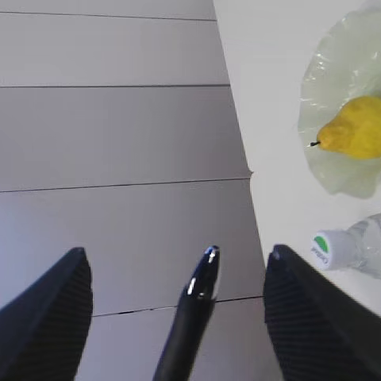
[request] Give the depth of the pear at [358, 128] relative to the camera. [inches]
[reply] about 18.1 in
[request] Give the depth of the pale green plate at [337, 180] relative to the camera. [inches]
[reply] about 20.5 in
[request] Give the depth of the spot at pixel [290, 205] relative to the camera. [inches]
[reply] about 29.2 in
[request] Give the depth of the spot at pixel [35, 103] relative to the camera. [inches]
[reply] about 56.3 in
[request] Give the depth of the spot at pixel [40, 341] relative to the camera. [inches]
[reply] about 3.1 in
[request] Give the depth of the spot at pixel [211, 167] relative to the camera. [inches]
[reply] about 58.6 in
